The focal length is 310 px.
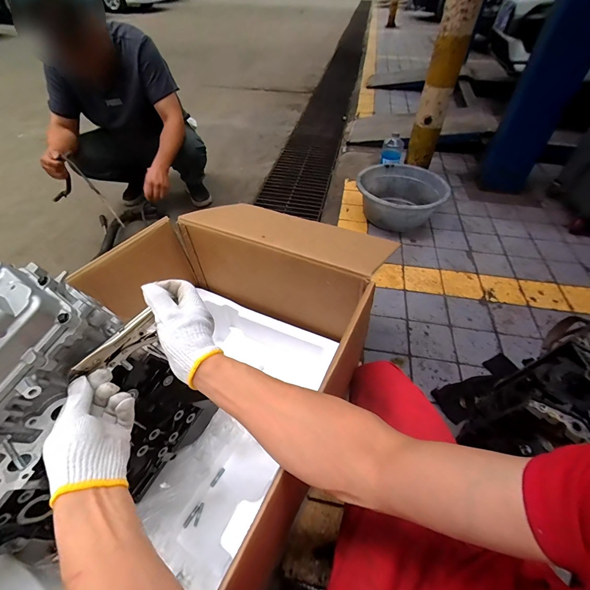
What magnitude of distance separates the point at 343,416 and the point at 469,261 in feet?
4.075

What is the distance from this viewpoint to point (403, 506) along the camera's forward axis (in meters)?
0.301

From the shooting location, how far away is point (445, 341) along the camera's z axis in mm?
1073

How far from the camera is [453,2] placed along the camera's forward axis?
1225mm

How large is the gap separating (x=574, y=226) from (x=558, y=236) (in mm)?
110

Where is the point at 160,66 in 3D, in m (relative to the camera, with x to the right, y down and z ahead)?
(-0.530, -0.899, 1.213)

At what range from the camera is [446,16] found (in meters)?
1.301

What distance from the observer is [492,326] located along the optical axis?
1.127 meters

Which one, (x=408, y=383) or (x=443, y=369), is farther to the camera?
(x=443, y=369)

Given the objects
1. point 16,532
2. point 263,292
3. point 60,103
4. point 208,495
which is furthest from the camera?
point 60,103

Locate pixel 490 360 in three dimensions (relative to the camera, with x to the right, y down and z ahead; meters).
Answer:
(0.642, 0.213, 1.014)

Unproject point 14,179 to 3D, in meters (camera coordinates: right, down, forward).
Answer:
(-1.670, -0.685, 1.838)

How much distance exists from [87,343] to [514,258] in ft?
5.207

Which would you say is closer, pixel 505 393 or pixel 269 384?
pixel 269 384

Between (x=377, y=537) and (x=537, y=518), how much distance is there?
1.100 ft

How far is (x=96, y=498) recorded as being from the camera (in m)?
0.324

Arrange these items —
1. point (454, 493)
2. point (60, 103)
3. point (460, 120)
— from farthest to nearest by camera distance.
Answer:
1. point (460, 120)
2. point (60, 103)
3. point (454, 493)

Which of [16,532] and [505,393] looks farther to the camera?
[505,393]

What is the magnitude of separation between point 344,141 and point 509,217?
1.266 meters

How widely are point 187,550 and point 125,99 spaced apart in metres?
1.582

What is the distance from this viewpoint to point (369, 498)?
331 mm

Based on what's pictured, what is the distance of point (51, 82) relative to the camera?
1.214 metres

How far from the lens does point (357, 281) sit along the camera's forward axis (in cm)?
64.8
